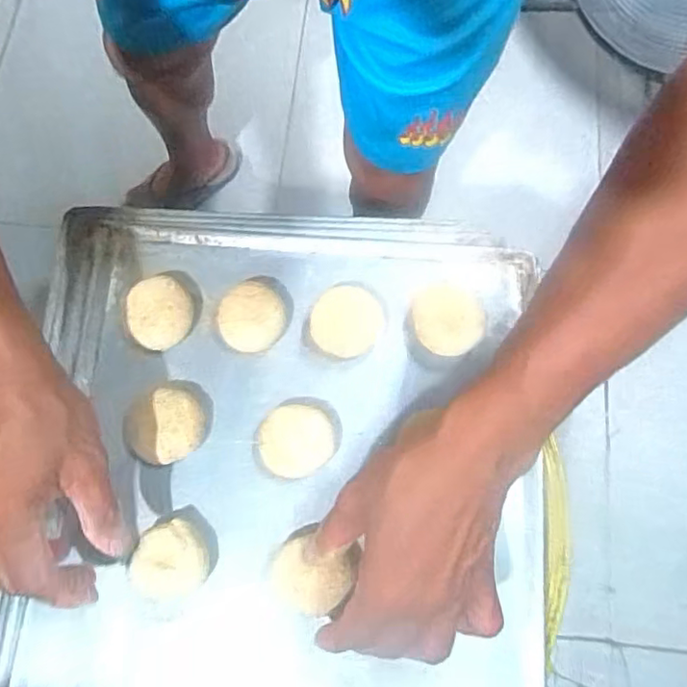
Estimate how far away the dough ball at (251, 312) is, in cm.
43.6
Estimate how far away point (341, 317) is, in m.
0.429
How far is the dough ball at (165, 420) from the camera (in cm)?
41.7
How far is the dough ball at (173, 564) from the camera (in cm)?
39.1
